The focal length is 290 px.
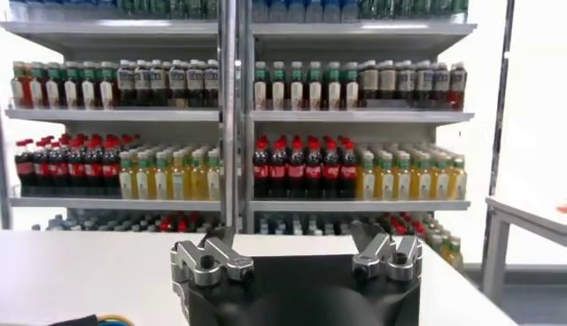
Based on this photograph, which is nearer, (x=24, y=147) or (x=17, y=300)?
(x=17, y=300)

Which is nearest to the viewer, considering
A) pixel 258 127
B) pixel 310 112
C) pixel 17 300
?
pixel 17 300

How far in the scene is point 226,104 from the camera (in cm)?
102.8

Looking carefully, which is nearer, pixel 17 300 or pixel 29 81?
pixel 17 300

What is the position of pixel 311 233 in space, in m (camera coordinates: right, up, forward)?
(0.102, -0.277, 1.214)

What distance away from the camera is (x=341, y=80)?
3.849ft

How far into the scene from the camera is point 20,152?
1185 millimetres

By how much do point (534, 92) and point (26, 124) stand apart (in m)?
2.932

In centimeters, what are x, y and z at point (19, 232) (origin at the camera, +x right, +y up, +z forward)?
(-59.3, -14.7, 64.8)

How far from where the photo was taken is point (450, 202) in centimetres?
115.0

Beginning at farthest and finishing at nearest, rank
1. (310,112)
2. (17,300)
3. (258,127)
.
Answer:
(258,127) → (310,112) → (17,300)

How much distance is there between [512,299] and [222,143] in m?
1.845

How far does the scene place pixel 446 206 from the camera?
1.152m

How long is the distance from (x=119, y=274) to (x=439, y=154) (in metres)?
1.142

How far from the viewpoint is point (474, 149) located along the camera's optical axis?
1.530 m

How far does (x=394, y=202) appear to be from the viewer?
1148 millimetres

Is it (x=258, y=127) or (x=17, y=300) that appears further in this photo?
(x=258, y=127)

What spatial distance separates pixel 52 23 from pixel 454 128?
6.119 feet

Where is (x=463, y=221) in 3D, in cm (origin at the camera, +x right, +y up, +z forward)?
(97.4, -30.1, 160.4)

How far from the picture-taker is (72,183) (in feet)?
3.952

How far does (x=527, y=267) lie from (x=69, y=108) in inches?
100.73

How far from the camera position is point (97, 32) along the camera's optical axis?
3.822ft

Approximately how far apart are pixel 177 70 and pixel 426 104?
1.001m
